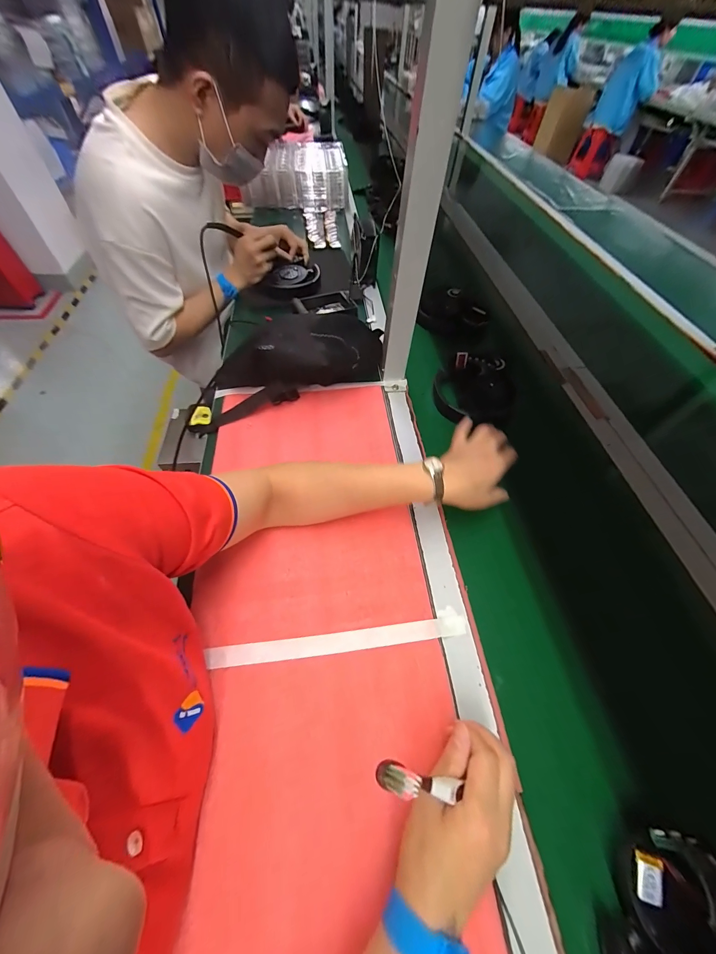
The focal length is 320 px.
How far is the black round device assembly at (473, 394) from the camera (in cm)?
57.1
